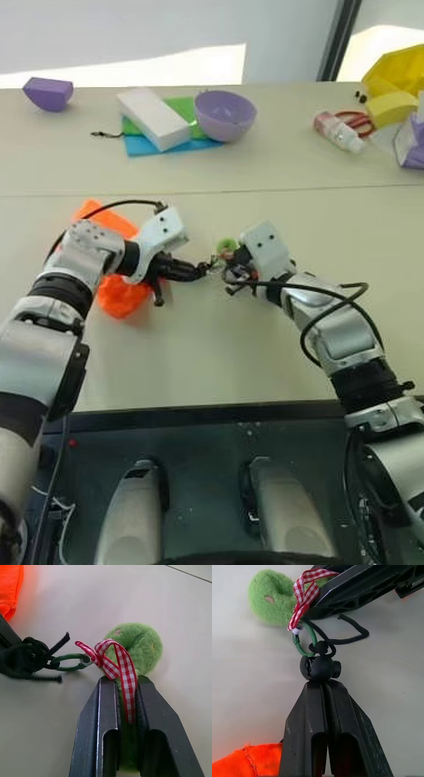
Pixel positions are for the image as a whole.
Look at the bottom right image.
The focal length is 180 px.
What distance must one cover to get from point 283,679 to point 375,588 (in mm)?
74

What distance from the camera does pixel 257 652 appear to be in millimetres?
108

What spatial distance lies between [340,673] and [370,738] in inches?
1.67

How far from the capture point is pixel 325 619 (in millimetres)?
120

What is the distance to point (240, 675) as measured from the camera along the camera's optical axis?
0.328 ft

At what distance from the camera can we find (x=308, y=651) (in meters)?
0.112

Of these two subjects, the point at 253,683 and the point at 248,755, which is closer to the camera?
the point at 248,755

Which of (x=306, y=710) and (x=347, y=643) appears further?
(x=347, y=643)

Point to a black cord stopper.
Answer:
(319, 667)

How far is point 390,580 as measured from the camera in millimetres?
100

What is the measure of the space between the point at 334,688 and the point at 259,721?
0.044 m

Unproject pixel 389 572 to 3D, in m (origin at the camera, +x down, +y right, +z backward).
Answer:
(-0.053, 0.038, -0.096)

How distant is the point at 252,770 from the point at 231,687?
4.7cm

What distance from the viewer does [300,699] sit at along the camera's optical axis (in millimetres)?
79

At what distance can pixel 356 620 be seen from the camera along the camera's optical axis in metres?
0.121

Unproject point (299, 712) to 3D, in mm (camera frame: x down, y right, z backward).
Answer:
(17, -7, -69)

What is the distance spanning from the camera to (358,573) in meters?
0.095

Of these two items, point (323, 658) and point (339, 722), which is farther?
point (323, 658)
